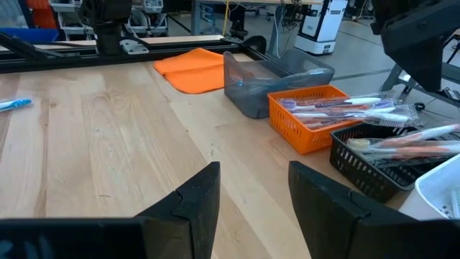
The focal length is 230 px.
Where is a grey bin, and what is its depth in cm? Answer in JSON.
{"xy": [254, 78], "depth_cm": 39.3}
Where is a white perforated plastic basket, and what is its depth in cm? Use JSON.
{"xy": [427, 205], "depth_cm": 20.3}
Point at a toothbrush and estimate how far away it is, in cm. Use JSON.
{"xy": [18, 103], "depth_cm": 37.6}
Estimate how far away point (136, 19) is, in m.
1.99
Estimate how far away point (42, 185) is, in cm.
27.0
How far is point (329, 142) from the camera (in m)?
0.36
